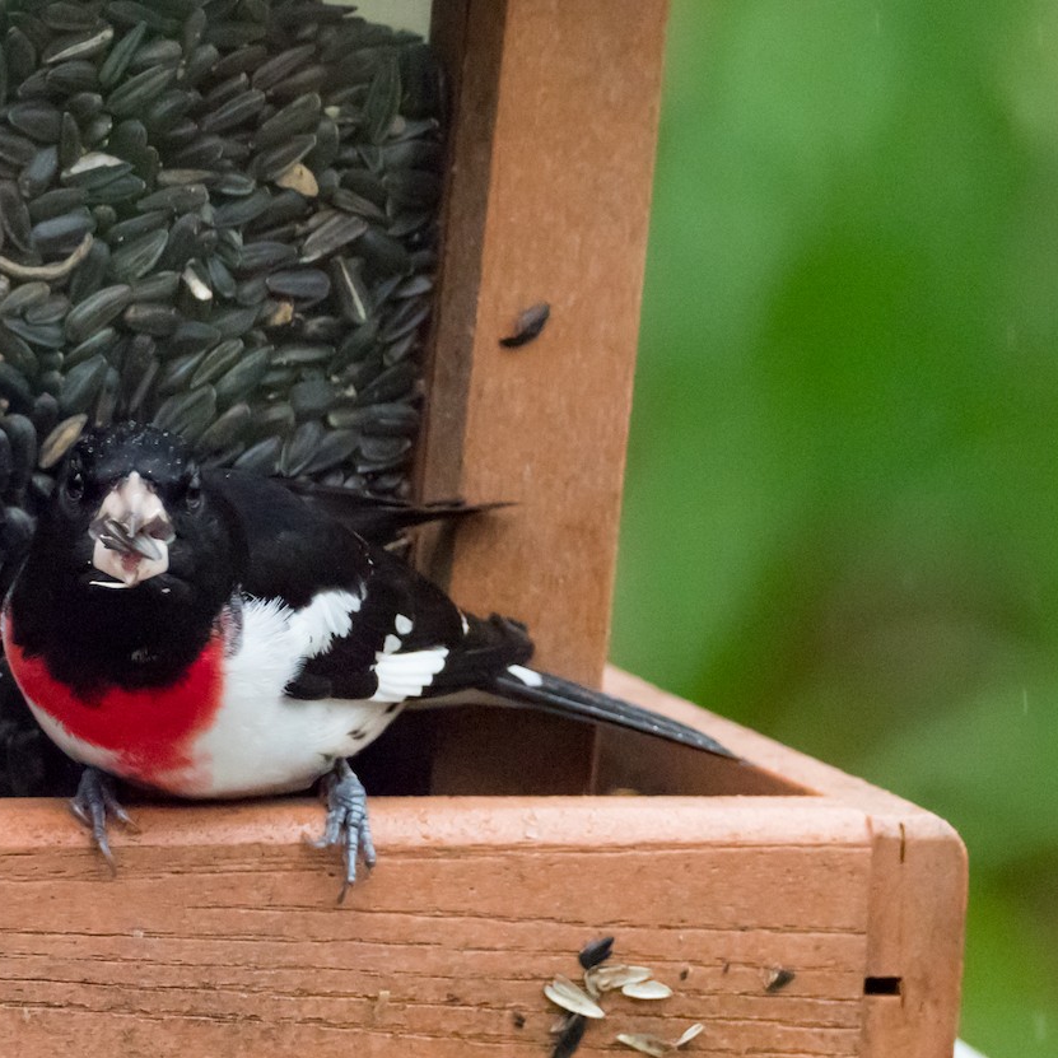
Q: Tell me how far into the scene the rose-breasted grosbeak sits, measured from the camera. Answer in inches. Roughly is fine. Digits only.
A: 16
